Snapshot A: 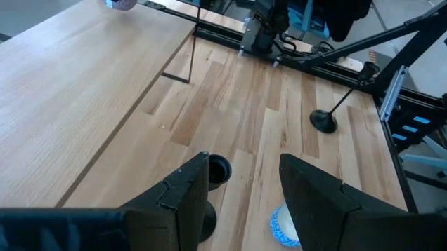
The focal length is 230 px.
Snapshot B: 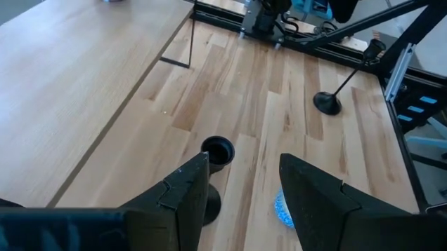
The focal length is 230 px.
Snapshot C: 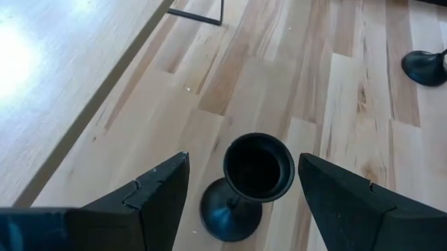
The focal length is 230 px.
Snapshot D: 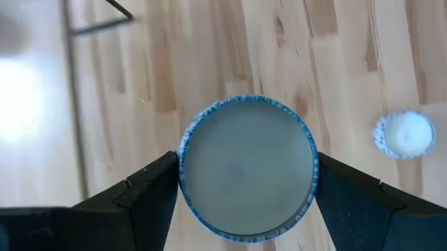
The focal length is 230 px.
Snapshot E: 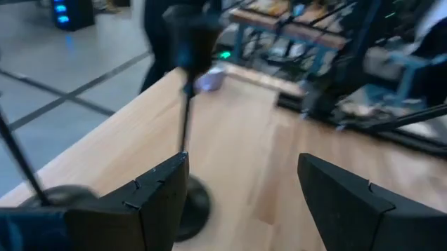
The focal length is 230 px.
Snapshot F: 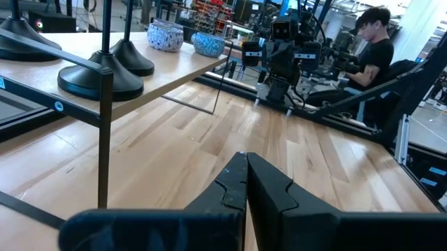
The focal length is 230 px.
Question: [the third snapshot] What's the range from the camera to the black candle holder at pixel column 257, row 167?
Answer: It's 12.1cm away.

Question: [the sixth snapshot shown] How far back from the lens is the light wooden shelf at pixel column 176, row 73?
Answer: It's about 30.4cm away.

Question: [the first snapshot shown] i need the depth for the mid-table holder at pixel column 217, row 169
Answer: Roughly 22.9cm.

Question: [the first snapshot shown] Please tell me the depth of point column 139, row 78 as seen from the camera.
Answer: Depth: 31.3cm.

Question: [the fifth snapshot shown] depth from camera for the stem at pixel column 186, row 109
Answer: Depth: 14.7cm.

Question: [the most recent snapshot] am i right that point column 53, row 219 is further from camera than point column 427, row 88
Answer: nope

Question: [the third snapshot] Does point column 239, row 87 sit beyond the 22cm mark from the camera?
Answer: yep

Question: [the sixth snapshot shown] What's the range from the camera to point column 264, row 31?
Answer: Close to 58.8cm.

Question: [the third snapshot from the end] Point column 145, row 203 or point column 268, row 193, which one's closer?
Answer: It looks like point column 145, row 203 is nearer.

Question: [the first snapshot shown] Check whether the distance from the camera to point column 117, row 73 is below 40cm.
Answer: yep

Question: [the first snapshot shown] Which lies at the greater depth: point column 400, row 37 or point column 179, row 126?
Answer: The more distant is point column 400, row 37.

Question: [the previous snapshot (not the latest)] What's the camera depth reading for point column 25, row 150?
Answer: Estimated at 140.0cm.

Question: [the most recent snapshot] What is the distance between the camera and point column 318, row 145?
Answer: Depth: 58.8cm.

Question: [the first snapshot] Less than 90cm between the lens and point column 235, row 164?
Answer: yep

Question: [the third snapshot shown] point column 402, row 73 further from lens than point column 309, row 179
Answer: yep

